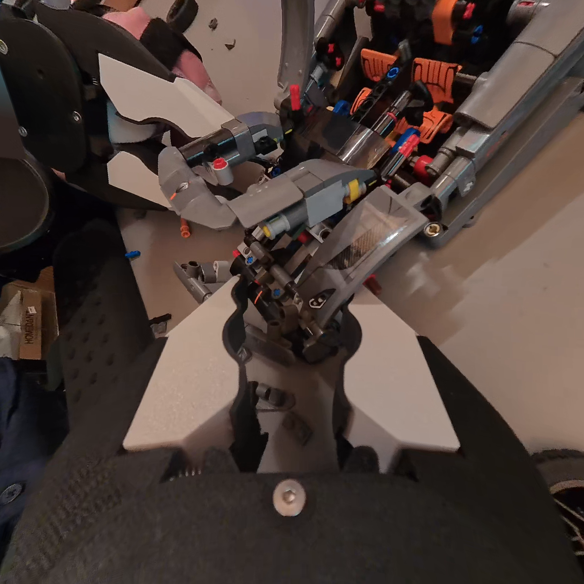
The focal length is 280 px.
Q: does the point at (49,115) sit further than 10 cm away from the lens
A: Yes.
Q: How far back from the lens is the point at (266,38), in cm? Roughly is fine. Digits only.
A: 26
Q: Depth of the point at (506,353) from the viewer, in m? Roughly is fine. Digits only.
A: 0.11
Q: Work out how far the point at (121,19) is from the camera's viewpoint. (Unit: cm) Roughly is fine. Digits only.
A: 17
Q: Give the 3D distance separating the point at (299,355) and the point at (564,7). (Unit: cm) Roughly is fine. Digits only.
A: 15
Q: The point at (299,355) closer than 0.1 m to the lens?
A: No.
